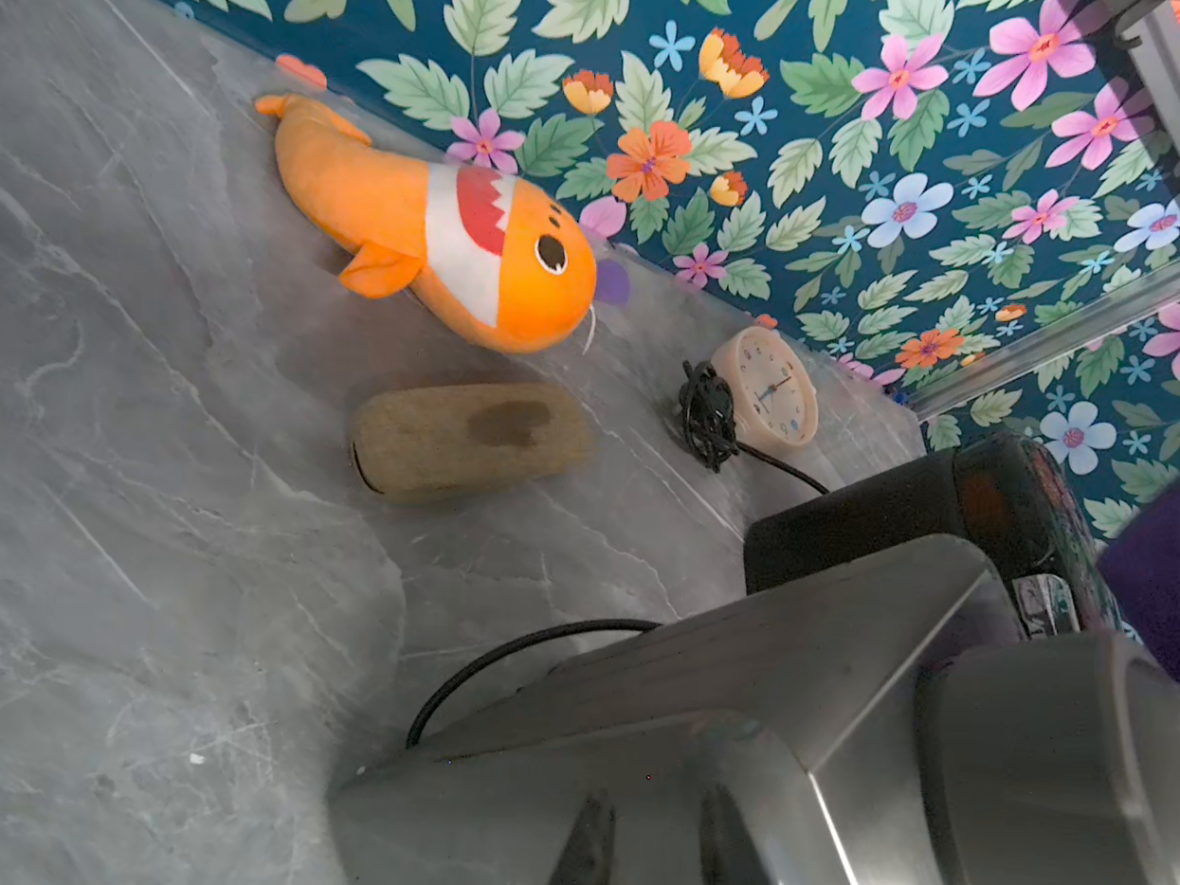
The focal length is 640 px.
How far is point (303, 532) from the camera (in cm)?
33.8
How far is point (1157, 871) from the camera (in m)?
0.12
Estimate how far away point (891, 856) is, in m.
0.13
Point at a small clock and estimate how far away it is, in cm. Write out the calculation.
Location: (759, 366)
Edges: (746, 328), (788, 446)
Size in the image = √((788 - 746)² + (446 - 328)²) = 125 px
True size ≈ 12.0 cm
Depth = focal length · true size / size in the image = 640 · 12.0 / 125 = 61.4 cm
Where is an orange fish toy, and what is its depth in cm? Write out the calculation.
Location: (462, 235)
Edges: (389, 295), (439, 163)
Size in the image = √((439 - 389)² + (295 - 163)²) = 141 px
True size ≈ 8.0 cm
Depth = focal length · true size / size in the image = 640 · 8.0 / 141 = 36.3 cm
